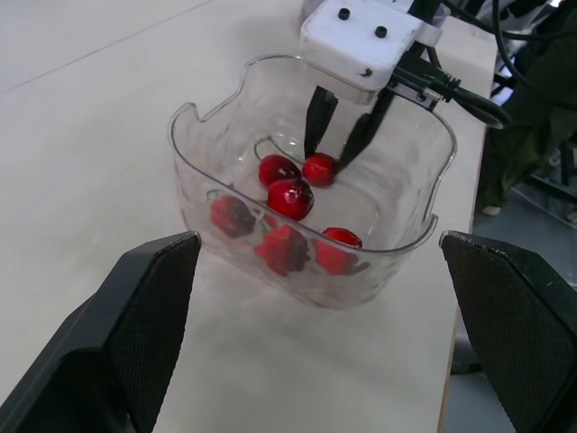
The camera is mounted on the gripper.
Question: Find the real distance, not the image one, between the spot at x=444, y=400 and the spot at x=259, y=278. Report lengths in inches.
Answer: 5.0 inches

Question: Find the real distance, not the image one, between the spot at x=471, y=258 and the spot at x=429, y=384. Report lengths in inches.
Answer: 5.8 inches

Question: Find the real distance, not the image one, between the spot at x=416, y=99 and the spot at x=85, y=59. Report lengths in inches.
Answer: 12.3 inches

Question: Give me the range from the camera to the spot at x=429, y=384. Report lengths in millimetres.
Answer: 201 millimetres

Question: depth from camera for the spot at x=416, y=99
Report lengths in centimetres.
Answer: 20.2 centimetres

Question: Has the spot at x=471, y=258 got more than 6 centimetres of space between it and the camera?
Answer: Yep

